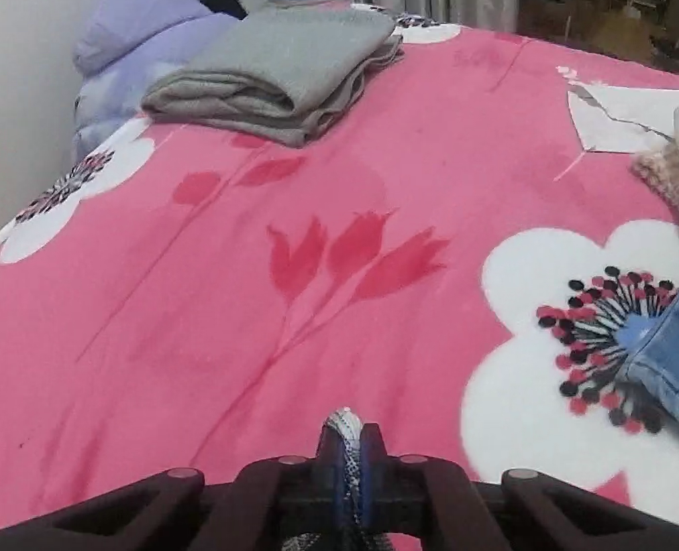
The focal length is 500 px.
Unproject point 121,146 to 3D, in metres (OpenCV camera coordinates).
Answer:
(-0.253, -0.155, 0.534)

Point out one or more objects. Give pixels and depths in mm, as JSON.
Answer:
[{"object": "lilac padded jacket", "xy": [139, 37], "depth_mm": 825}, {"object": "folded grey garment", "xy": [280, 70], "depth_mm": 462}]

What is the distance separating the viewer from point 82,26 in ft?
3.436

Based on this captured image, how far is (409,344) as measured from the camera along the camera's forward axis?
0.916 feet

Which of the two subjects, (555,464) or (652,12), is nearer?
(555,464)

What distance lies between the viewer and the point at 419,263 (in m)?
0.326

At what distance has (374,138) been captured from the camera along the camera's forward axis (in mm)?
452

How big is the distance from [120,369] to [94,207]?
21.7 cm

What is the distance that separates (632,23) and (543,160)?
2.424 metres

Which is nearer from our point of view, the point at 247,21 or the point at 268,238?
the point at 268,238

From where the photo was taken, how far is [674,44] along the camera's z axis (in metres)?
1.634

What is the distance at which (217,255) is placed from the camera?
355mm

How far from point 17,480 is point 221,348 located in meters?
0.155

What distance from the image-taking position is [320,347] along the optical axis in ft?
0.933

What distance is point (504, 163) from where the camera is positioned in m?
0.402

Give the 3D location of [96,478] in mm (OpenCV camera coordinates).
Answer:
(-135, 108, 235)

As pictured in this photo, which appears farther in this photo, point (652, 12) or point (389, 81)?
point (652, 12)

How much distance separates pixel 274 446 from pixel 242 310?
0.334ft
